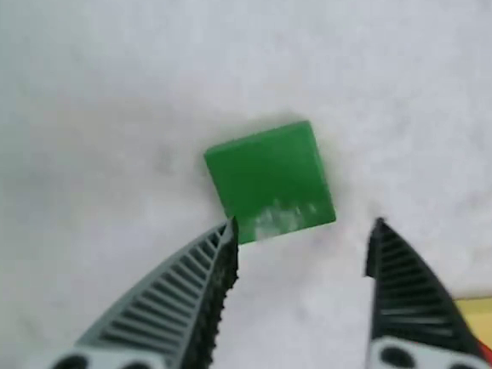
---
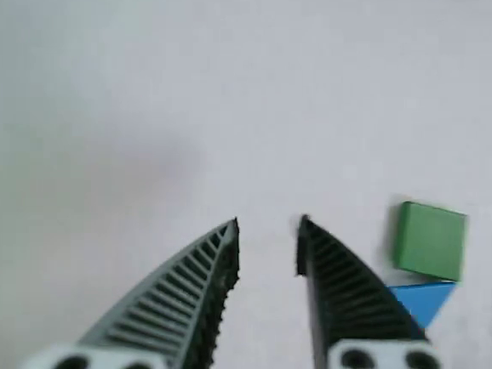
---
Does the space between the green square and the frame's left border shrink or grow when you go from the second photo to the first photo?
shrink
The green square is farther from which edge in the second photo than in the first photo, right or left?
left
